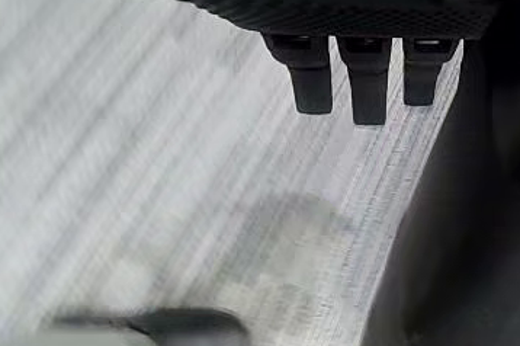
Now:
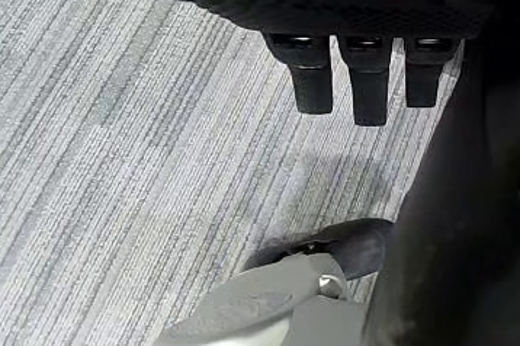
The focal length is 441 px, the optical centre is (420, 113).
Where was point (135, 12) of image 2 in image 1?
out of view
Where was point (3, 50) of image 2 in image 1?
out of view
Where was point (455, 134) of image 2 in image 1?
on the gripper
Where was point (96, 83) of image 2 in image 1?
out of view
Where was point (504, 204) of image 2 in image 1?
on the gripper
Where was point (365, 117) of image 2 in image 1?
on the gripper
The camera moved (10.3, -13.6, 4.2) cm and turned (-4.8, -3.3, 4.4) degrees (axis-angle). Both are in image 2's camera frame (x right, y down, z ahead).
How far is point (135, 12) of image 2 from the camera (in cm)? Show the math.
In image 1: out of view, so can't triangulate
Depth ~ 57.7 cm
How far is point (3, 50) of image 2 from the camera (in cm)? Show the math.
In image 1: out of view, so can't triangulate
Depth ~ 53.3 cm
